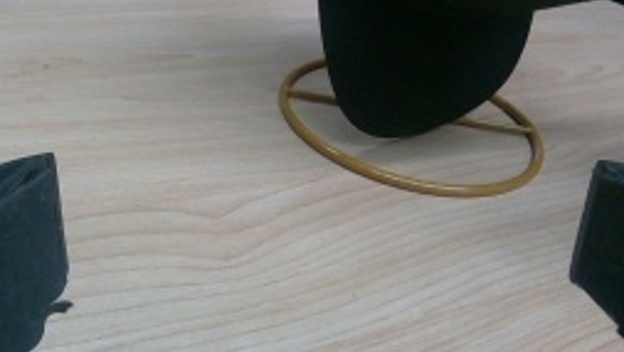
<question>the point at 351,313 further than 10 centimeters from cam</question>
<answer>Yes.</answer>
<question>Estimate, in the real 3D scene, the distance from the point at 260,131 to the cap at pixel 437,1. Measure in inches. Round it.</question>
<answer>4 inches.</answer>
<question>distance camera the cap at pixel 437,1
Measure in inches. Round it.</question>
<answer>10 inches.</answer>
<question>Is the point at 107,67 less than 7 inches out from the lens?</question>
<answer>No.</answer>
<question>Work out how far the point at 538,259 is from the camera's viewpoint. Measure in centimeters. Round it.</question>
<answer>25 centimeters.</answer>
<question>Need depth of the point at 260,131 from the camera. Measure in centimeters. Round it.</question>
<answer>29 centimeters.</answer>
